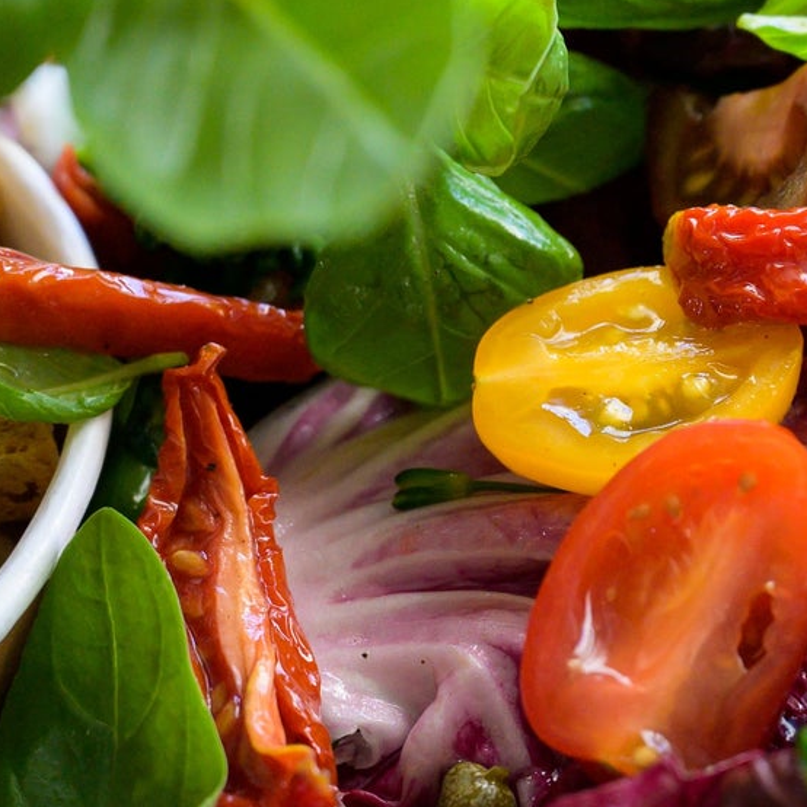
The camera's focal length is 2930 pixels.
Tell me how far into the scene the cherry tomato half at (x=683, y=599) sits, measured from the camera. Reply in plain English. Maybe 0.250 m.
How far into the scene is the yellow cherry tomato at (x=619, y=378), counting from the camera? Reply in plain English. Its depth is about 0.267 m.
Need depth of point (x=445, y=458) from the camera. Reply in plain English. It's roughly 0.284 m from the lens.
